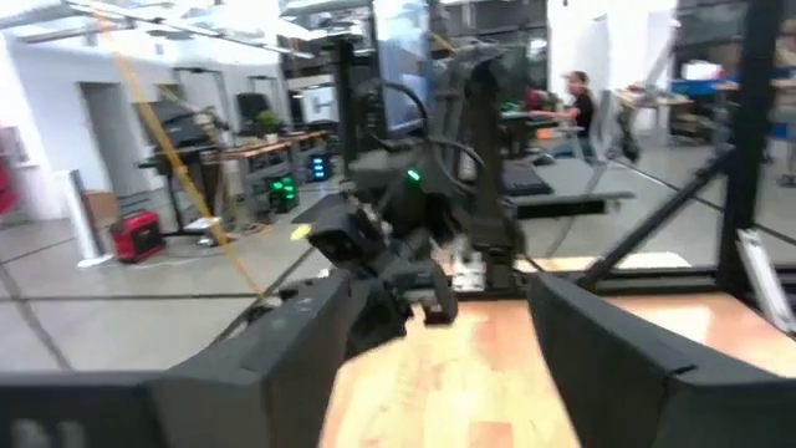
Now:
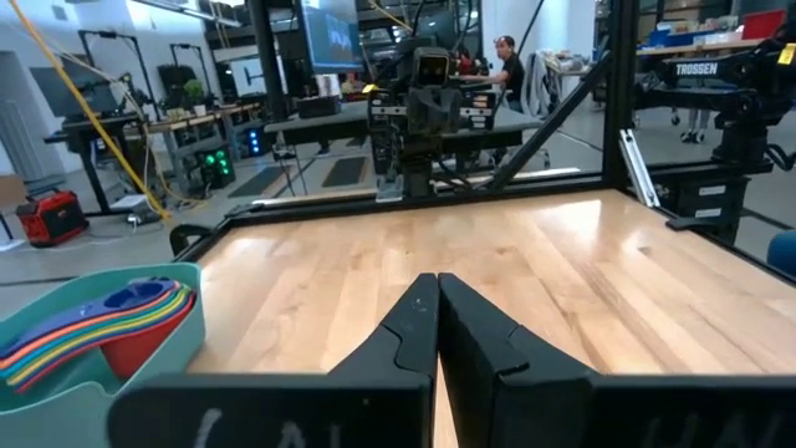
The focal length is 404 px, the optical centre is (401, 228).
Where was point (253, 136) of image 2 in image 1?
[317, 162]
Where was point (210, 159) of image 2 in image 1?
[277, 185]
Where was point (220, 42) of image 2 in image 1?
[294, 72]
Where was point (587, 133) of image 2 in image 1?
[663, 169]
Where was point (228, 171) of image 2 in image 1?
[293, 196]
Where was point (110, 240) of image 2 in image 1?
[183, 261]
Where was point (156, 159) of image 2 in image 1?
[228, 182]
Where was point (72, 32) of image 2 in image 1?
[168, 67]
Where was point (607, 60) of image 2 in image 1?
[727, 155]
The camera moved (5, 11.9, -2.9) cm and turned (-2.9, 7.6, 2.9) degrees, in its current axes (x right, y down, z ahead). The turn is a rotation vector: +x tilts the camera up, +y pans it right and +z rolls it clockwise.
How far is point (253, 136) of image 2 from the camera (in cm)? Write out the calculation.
In image 1: (317, 162)
Lens distortion: small
Without the rotation = (317, 162) rotated by (2.9, -7.6, -2.9) degrees = (254, 144)
Parallax in y = 144 - 136 = 8 px, too small to triangulate
Estimated depth ~ 545.9 cm
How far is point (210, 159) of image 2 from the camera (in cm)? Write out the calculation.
In image 1: (277, 185)
Lens distortion: small
Without the rotation = (277, 185) rotated by (2.9, -7.6, -2.9) degrees = (212, 169)
Parallax in y = 169 - 159 = 10 px
Pixels from centre = 169 - 228 = -59 px
Depth = (focal length * move down - pixels from centre * move ahead) / parallax = (404 * 11.9 - (-59) * (-2.9)) / 10 = (4807.6 - 171.1) / 10 = 4636.5 / 10 = 463.6 cm
